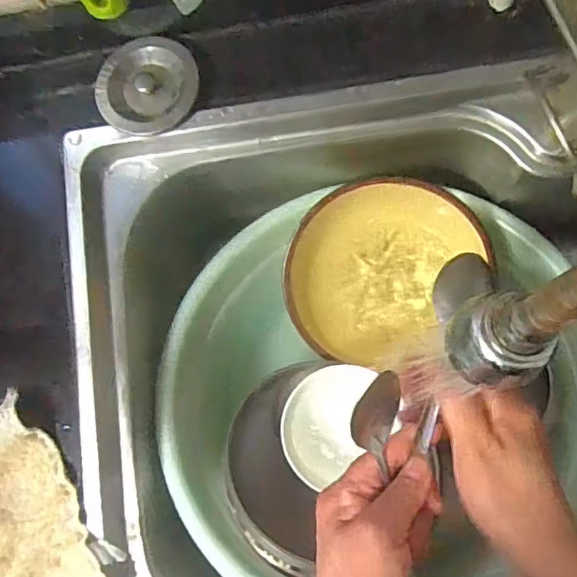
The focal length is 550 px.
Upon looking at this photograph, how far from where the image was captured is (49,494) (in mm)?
417

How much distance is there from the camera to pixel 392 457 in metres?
0.328

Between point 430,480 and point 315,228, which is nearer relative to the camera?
point 430,480

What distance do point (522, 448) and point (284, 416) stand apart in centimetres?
22.1

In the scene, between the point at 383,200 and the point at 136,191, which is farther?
the point at 383,200

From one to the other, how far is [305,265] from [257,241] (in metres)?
0.052

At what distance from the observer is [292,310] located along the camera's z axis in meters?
0.503

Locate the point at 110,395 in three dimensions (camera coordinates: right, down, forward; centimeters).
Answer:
(-14.0, 8.4, 43.5)

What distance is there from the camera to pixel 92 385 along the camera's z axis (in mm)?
429

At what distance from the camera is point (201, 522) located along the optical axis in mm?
440

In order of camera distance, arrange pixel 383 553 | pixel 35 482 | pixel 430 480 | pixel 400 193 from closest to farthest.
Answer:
pixel 383 553 < pixel 430 480 < pixel 35 482 < pixel 400 193

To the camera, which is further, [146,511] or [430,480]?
[146,511]

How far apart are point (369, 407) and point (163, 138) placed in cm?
27.0

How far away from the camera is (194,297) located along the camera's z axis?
19.54 inches

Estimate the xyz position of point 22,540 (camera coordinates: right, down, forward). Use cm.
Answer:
(-20.0, 19.0, 41.4)

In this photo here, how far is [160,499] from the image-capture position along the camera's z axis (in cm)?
44.6

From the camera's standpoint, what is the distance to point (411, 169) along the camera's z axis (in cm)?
51.7

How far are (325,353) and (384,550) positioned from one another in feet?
0.816

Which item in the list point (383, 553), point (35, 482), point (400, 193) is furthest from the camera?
point (400, 193)

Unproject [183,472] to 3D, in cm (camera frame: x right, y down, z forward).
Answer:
(-8.8, 15.4, 46.3)

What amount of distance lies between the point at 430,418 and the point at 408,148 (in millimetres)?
275

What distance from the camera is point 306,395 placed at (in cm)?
48.3

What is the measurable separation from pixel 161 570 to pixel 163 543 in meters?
0.020
